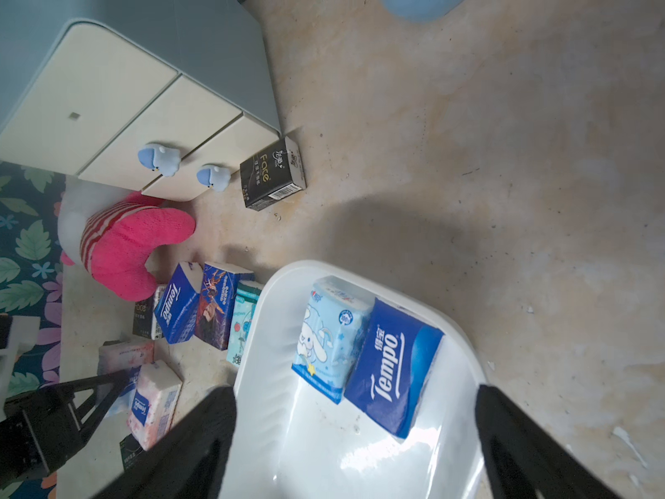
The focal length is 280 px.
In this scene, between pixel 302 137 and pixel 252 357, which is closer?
pixel 252 357

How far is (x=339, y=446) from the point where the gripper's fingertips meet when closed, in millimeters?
181

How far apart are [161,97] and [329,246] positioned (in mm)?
168

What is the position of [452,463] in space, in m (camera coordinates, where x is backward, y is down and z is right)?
(-0.195, 0.140, 0.084)

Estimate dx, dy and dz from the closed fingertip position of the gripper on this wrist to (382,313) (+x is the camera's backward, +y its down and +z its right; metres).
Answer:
(-0.097, -0.008, 0.031)

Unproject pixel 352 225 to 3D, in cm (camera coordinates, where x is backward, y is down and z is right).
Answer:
(-24.8, -2.0, 1.9)

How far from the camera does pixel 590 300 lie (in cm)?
16.3

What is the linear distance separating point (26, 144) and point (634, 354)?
44.1 centimetres

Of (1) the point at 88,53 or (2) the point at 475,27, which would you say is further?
(2) the point at 475,27

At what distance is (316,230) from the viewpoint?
26.7 centimetres

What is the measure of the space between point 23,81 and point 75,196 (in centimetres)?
19.6

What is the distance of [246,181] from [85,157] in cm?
13.7

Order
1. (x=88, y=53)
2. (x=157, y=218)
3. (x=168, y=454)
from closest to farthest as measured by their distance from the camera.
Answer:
(x=168, y=454)
(x=88, y=53)
(x=157, y=218)

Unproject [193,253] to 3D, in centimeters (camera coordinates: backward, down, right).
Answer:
(-36.0, 0.4, -17.4)

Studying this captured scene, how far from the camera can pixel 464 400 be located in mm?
193

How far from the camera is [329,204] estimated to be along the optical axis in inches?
10.30

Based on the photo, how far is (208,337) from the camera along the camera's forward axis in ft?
0.95

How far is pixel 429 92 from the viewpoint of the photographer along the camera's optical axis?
0.22 meters

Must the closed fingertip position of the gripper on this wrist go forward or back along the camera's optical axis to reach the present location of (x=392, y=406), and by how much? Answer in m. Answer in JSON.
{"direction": "forward", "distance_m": 0.087}

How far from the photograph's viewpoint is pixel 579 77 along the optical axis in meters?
0.17

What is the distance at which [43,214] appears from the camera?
2.003 feet

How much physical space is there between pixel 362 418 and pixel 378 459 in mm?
29

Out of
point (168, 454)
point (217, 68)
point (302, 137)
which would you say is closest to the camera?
point (168, 454)

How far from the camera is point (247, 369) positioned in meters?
0.21

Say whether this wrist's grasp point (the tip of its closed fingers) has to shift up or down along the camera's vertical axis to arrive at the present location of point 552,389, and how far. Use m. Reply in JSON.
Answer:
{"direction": "down", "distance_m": 0.033}

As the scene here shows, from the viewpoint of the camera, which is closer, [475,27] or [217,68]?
[475,27]

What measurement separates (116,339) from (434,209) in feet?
1.62
